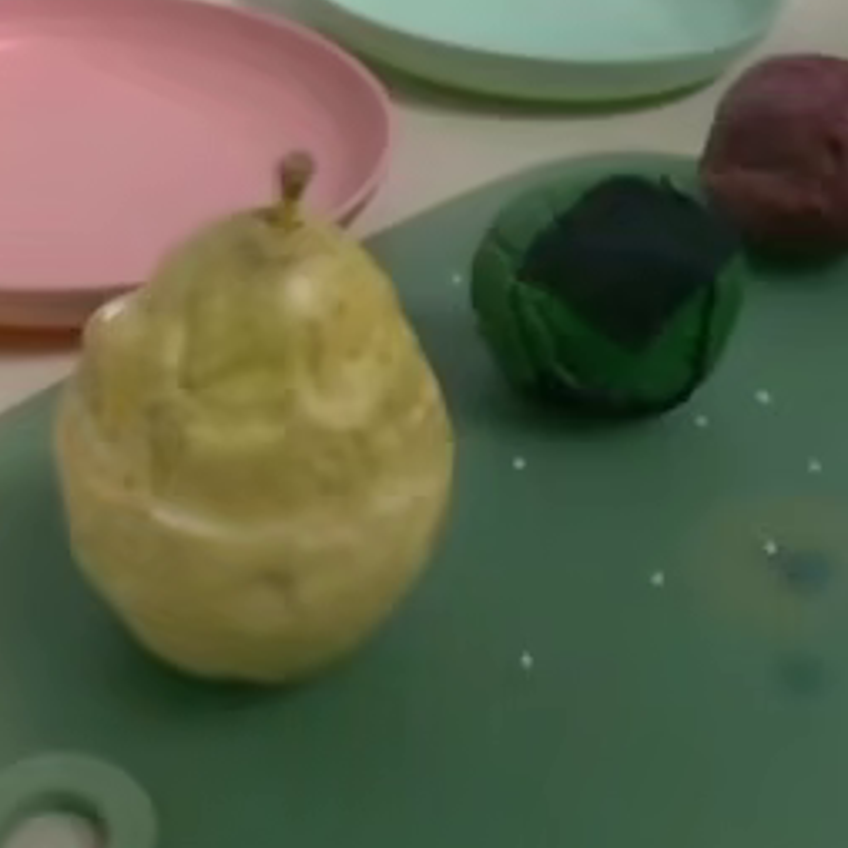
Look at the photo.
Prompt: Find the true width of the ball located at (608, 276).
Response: Around 0.059 m.

